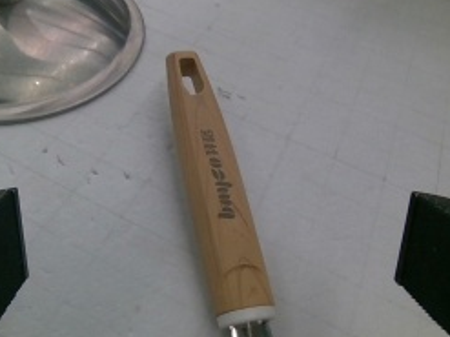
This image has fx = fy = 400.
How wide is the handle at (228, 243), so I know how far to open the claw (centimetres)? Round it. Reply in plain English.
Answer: I'd say 2 centimeters.
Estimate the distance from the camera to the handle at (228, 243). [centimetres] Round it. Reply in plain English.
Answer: Close to 14 centimeters.
